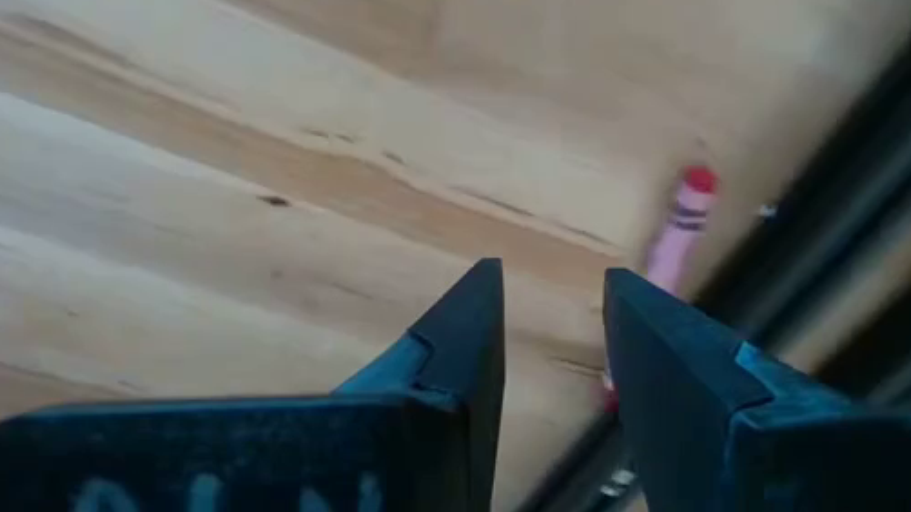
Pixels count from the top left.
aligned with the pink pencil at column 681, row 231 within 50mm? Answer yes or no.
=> yes
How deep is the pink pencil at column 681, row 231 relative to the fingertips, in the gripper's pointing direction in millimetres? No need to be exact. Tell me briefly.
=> Around 45mm to go.
